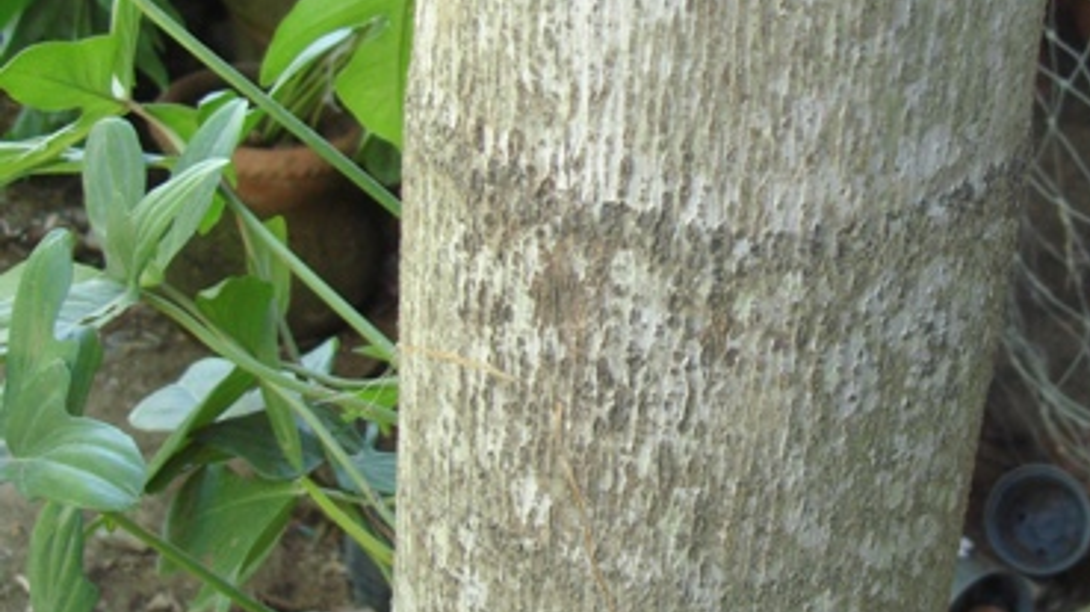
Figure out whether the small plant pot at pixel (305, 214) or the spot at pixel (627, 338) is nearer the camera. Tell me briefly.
The nearer one is the spot at pixel (627, 338).
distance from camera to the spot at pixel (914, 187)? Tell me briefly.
107.5 cm from the camera.
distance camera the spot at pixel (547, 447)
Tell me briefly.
Depth: 110.0 cm.
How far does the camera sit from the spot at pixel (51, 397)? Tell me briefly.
Around 123.2 cm.
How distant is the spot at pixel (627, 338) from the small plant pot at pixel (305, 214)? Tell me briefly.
My estimate is 94.7 cm.
